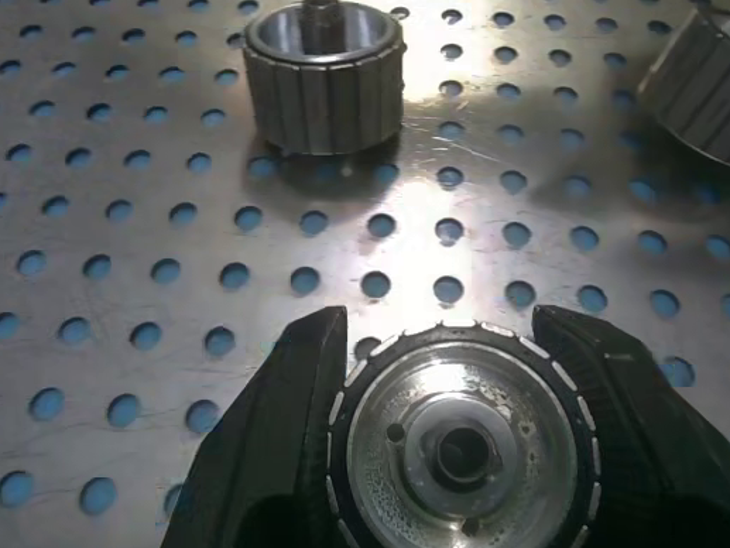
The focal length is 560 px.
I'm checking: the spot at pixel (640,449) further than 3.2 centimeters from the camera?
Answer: Yes.
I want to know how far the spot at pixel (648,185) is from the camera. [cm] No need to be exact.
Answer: 13 centimeters.
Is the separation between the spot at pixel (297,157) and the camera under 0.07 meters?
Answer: No.
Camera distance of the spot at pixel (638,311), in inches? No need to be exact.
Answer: 4 inches.
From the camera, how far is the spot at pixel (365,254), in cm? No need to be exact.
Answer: 12 centimeters.
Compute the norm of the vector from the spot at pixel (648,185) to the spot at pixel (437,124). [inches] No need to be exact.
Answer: 2 inches.
